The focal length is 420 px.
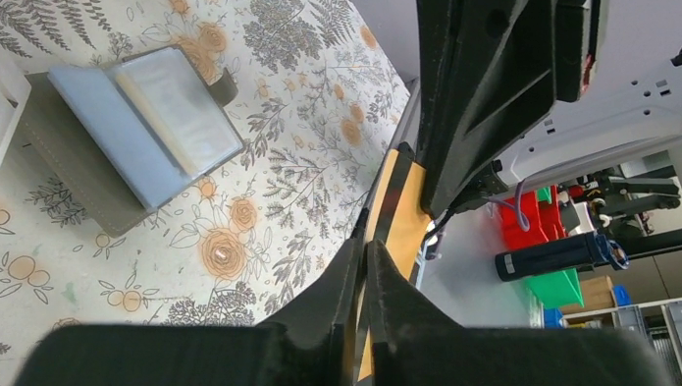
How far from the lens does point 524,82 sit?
0.17 meters

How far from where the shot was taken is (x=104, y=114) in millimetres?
267

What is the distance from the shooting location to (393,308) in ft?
0.27

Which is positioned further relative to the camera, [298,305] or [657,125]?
[657,125]

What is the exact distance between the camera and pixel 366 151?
557mm

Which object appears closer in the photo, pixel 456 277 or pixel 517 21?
pixel 517 21

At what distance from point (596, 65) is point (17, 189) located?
0.31 m

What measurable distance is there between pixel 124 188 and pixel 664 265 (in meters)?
5.71

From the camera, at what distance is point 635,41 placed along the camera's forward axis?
60.8 centimetres

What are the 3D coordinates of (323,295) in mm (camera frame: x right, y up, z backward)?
(-4, -22, -91)

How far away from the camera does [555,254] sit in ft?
2.39

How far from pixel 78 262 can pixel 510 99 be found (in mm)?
255

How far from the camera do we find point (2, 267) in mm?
232

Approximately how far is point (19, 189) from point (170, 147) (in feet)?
0.31

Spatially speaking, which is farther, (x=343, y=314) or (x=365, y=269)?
(x=365, y=269)

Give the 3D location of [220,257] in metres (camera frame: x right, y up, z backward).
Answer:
(-0.093, -0.050, -0.334)

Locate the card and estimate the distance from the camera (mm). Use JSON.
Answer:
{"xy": [405, 220], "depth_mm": 169}

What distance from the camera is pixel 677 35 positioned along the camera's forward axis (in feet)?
1.91
